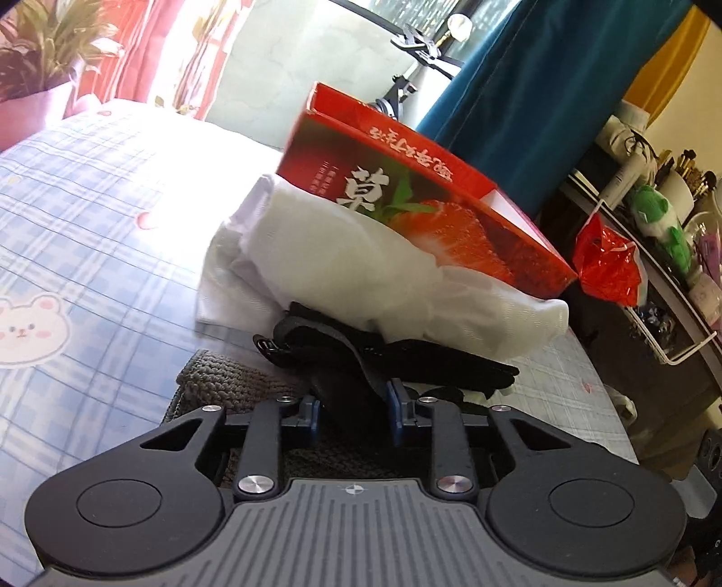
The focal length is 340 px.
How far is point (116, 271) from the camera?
0.187 meters

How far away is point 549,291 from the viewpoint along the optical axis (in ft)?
1.025

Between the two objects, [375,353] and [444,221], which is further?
[444,221]

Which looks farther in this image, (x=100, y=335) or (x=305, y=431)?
(x=100, y=335)

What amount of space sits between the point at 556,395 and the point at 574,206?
50.4 cm

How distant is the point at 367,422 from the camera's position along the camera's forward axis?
0.137 meters

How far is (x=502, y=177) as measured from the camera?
56.7 centimetres

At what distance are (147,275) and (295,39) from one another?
6.381ft

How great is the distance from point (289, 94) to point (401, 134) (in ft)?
5.613

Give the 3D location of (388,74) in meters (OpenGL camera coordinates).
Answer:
(0.208, 1.443, -1.762)

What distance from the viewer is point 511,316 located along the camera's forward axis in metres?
0.229

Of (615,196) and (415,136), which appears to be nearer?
(415,136)

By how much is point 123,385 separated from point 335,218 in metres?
0.148

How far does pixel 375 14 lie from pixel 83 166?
2097 millimetres

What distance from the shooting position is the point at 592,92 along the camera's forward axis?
1.331 feet

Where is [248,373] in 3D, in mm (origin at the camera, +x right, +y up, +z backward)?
(-52, -33, -156)

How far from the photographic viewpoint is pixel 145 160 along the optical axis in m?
0.289

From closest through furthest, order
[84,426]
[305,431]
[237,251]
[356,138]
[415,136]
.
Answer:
[305,431] → [84,426] → [356,138] → [237,251] → [415,136]

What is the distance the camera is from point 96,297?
16.6 cm

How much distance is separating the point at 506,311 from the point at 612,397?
0.515 metres

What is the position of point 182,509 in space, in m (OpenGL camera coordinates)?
(-0.032, -0.038, -0.048)

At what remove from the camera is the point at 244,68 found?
4.875 feet

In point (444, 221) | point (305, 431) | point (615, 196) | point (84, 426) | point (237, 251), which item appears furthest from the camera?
point (615, 196)
